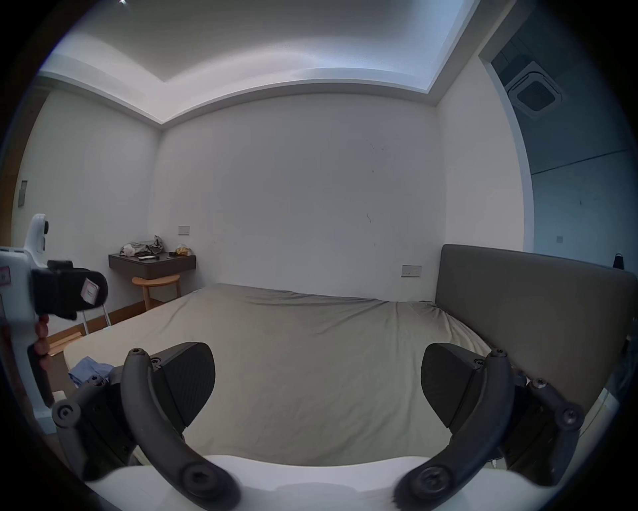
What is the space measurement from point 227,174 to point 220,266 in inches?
34.13

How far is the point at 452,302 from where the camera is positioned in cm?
110.1

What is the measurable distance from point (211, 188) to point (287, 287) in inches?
47.34

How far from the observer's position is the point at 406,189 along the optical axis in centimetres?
136.4

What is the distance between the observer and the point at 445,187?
1.31m

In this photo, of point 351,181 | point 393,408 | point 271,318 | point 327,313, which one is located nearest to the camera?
point 393,408

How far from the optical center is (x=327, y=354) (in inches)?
29.01

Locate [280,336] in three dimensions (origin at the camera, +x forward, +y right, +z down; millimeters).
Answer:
(855, -189, 390)

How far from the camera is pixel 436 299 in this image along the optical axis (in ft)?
4.40

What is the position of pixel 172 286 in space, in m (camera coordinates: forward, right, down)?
(1.541, -1.505, 0.311)

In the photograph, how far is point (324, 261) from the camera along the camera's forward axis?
1.50 metres

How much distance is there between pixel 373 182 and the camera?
1.39 m

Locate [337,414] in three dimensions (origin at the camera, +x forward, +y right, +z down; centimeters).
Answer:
(42.1, 5.3, 45.7)

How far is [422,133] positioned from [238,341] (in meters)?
2.02

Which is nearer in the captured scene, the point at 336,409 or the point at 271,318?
the point at 336,409

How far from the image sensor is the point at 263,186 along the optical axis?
1502 millimetres

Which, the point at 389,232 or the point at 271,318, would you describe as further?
the point at 389,232

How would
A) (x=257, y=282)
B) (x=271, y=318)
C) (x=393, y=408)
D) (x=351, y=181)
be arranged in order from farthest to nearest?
(x=257, y=282), (x=351, y=181), (x=271, y=318), (x=393, y=408)

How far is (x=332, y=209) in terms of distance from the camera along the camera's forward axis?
145.2 centimetres

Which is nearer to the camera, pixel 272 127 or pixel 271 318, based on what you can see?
pixel 271 318

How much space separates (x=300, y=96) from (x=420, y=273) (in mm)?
1942

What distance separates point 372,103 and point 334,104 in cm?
34.6

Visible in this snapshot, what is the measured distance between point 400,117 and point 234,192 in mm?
1654
